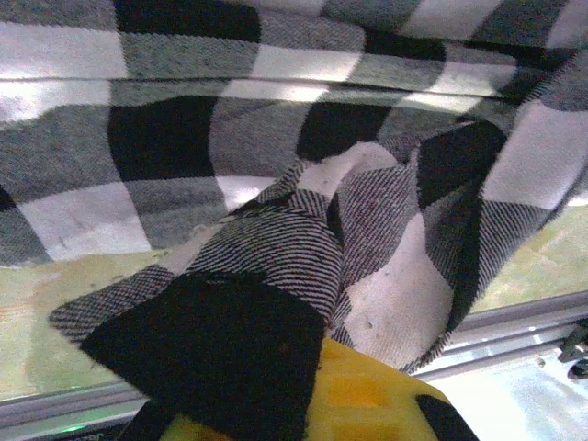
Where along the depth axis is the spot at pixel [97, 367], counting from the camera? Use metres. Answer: 0.213
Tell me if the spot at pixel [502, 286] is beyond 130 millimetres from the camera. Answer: yes
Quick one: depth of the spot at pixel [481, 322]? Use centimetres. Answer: 33.3
